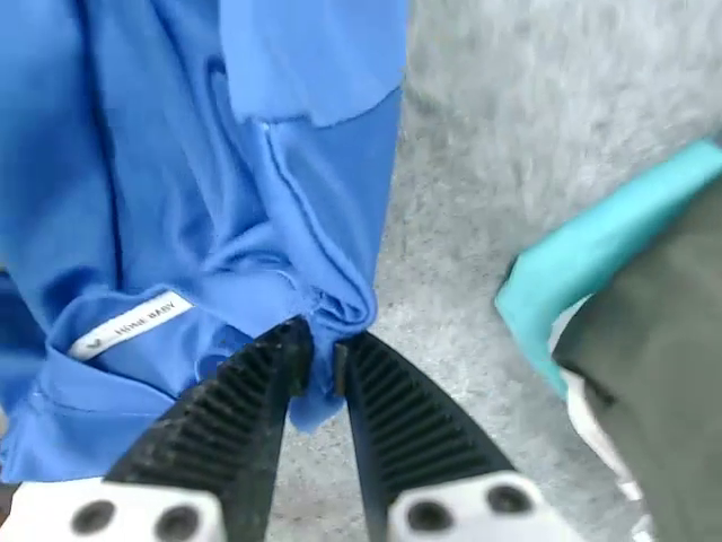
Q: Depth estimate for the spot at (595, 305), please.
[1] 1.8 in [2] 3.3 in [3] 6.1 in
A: [3] 6.1 in
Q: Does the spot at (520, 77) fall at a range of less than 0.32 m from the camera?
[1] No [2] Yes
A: [2] Yes
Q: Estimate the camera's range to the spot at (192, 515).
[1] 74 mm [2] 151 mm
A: [1] 74 mm
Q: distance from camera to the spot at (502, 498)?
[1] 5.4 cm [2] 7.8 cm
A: [2] 7.8 cm
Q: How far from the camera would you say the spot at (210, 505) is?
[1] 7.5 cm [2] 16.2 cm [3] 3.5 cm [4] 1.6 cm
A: [1] 7.5 cm
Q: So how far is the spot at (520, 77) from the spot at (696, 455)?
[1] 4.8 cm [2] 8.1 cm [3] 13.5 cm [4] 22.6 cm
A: [3] 13.5 cm
